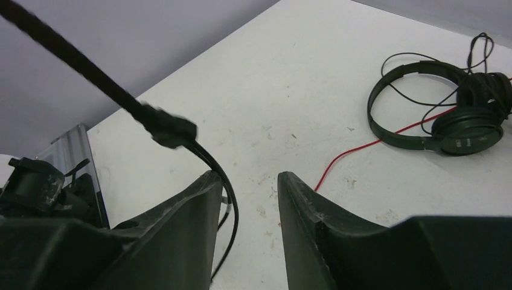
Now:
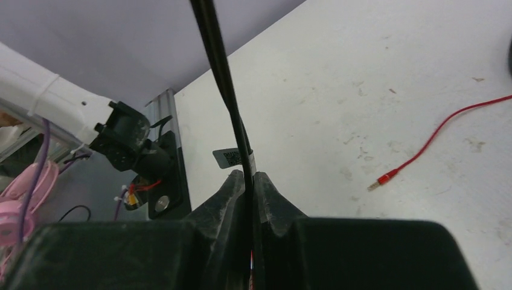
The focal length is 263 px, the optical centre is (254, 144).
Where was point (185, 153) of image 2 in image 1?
[105, 197]
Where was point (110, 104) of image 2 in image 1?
[11, 162]
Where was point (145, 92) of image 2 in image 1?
[51, 129]
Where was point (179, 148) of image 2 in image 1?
[98, 192]
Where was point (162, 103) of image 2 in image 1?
[72, 140]
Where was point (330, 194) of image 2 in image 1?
[249, 232]
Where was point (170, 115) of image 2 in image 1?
[85, 158]
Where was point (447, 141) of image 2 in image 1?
[333, 180]
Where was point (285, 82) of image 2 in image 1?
[205, 123]
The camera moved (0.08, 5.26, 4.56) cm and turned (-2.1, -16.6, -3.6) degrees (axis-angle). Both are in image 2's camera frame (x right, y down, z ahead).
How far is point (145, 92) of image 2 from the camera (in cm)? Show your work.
Same point in image 1: (51, 129)
Lens distortion: small
With the camera's turn undone = (51, 129) rotated by (2.1, 16.6, 3.6) degrees = (154, 114)
Shift in y = 114 - 92 = 22 px
Pixels from centre = 114 - 144 = -30 px
Depth = (focal length * move down - pixels from centre * move ahead) / shift = (263 * 5.26 - (-30) * 4.56) / 22 = (1383.38 - (-136.8)) / 22 = 1520.18 / 22 = 69.1 cm
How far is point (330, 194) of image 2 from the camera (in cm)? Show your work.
Same point in image 1: (249, 232)
Lens distortion: small
With the camera's turn undone = (249, 232) rotated by (2.1, 16.6, 3.6) degrees = (321, 226)
Shift in y = 226 - 194 = 32 px
Pixels from centre = 226 - 144 = 82 px
Depth = (focal length * move down - pixels from centre * move ahead) / shift = (263 * 5.26 - 82 * 4.56) / 32 = (1383.38 - 373.92) / 32 = 1009.46 / 32 = 31.5 cm
